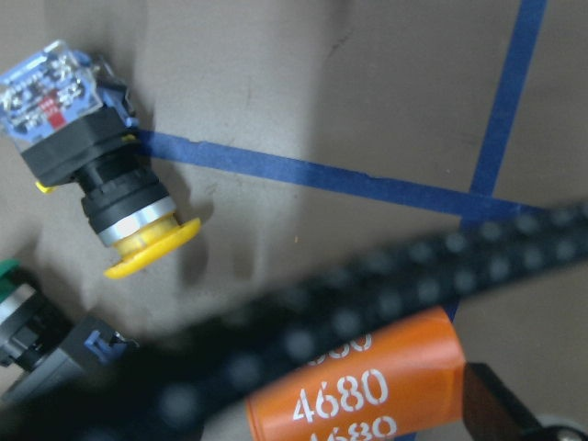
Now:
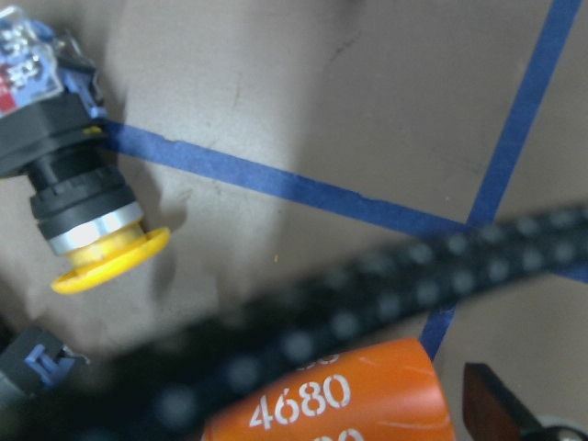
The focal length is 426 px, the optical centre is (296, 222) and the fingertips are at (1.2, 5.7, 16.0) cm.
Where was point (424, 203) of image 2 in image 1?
[427, 177]
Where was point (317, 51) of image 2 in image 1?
[316, 50]
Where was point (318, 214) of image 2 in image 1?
[330, 196]
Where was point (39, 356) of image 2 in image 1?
[95, 340]
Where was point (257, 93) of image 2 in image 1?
[266, 92]
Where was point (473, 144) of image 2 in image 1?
[467, 119]
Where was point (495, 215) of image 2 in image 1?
[496, 182]
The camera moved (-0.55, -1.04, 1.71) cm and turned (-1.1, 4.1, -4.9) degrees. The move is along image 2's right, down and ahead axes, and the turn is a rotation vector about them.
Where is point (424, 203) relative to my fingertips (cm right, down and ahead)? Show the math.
Match in image 1: (427, 177)
Lens distortion: small
Corrected for the turn = (427, 177) rotated by (1.1, -4.1, 4.9) degrees = (398, 180)
Parallax in x = 398 - 424 = -26 px
Pixels from centre = 398 - 296 = 102 px
Depth = (focal length · move right - pixels from centre · move ahead) / parallax = (426 · (-0.55) - 102 · 1.71) / (-26) = (-234.3 - 174.42) / (-26) = -408.72 / (-26) = 15.7 cm
Right of the camera = (x - centre x) · depth / focal length = (424 - 296) · 15.7 / 426 = 4.7 cm
Down from the camera = (y - centre y) · depth / focal length = (203 - 222) · 15.7 / 426 = -0.7 cm
From the fingertips = (right, down, depth) - fingertips = (4.7, -0.7, 15.7) - (1.2, 5.7, 16.0) = (3.5, -6.4, -0.3) cm
Between the fingers? no
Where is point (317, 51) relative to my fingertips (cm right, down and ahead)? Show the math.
Match in image 1: (316, 50)
Lens distortion: small
Corrected for the turn = (316, 50) rotated by (1.1, -4.1, 4.9) degrees = (301, 42)
Parallax in x = 301 - 317 = -16 px
Pixels from centre = 301 - 296 = 5 px
Depth = (focal length · move right - pixels from centre · move ahead) / parallax = (426 · (-0.55) - 5 · 1.71) / (-16) = (-234.3 - 8.55) / (-16) = -242.85 / (-16) = 15.2 cm
Right of the camera = (x - centre x) · depth / focal length = (317 - 296) · 15.2 / 426 = 0.7 cm
Down from the camera = (y - centre y) · depth / focal length = (51 - 222) · 15.2 / 426 = -6.1 cm
From the fingertips = (right, down, depth) - fingertips = (0.7, -6.1, 15.2) - (1.2, 5.7, 16.0) = (-0.5, -11.8, -0.8) cm
Between the fingers? no
